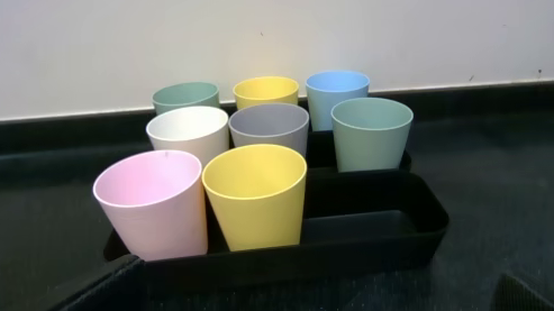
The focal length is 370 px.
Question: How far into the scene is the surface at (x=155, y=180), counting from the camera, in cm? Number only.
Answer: 29.2

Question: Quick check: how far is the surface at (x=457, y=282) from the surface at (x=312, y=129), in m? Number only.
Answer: 0.229

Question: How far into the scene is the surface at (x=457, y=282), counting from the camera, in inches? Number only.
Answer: 10.4

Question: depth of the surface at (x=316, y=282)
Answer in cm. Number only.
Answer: 27.6

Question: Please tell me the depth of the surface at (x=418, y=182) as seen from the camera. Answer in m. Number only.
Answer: 0.309

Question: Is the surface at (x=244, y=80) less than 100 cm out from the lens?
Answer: Yep.

